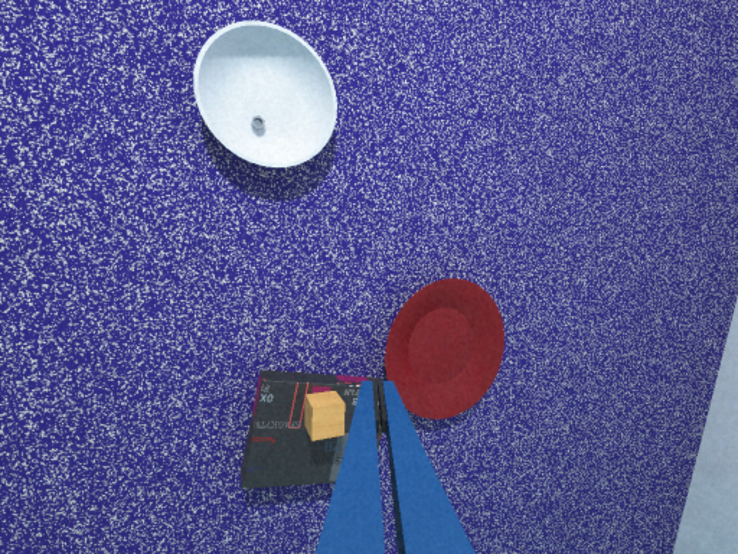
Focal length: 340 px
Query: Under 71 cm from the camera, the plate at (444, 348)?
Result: Yes.
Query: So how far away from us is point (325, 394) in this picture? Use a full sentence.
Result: The range from the camera to point (325, 394) is 29.4 cm.
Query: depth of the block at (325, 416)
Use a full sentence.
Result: As far as I can tell, the block at (325, 416) is 27.3 cm from the camera.
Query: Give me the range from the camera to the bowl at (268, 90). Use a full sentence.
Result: The range from the camera to the bowl at (268, 90) is 28.2 cm.
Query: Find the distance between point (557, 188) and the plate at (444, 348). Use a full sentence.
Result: As the crow flies, point (557, 188) to the plate at (444, 348) is 24.4 cm.
